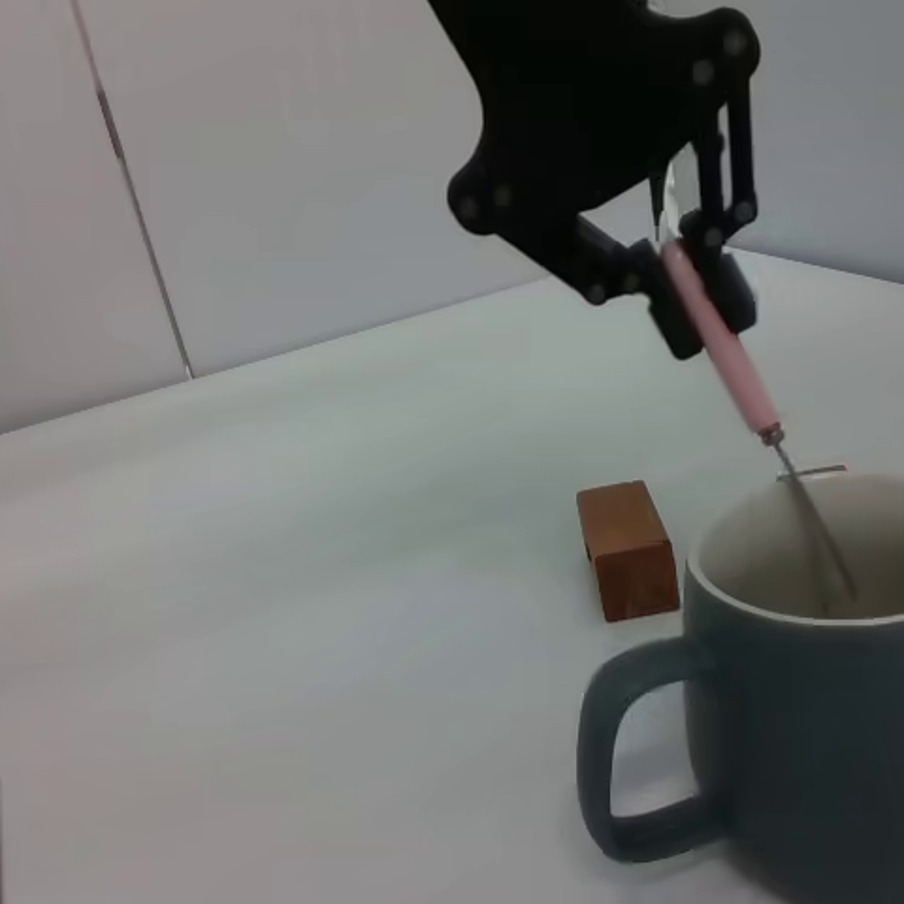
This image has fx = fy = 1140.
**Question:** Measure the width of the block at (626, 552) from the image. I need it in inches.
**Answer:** around 1.2 in

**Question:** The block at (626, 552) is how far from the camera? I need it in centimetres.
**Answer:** around 41.8 cm

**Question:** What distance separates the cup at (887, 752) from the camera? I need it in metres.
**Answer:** around 0.267 m

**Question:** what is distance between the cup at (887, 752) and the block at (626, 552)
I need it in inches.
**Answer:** around 6.4 in

